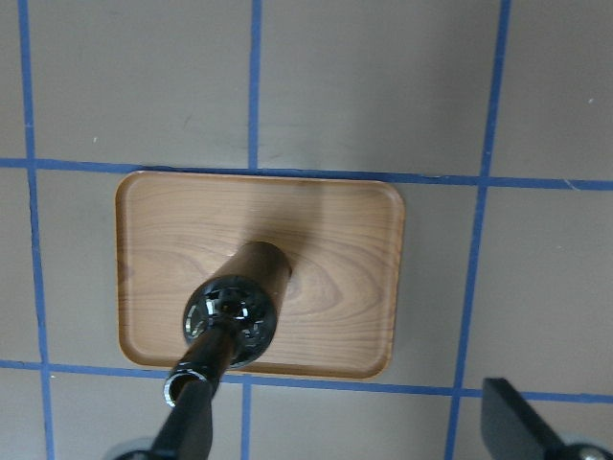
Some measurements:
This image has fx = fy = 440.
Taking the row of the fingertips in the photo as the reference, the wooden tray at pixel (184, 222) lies above it.
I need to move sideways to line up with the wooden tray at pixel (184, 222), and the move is 0.153 metres left.
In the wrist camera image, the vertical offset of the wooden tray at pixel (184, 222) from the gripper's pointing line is 0.030 metres up.
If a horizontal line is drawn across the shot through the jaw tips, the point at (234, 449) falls below it.
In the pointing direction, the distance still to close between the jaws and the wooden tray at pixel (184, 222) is 0.335 metres.
